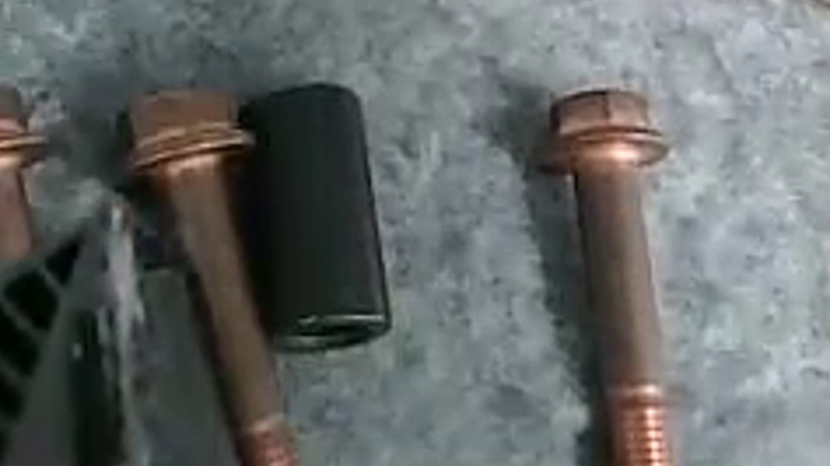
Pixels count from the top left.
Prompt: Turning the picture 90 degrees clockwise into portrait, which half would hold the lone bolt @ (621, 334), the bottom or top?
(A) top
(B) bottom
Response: B

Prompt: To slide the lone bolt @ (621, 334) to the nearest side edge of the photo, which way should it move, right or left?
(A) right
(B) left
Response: A

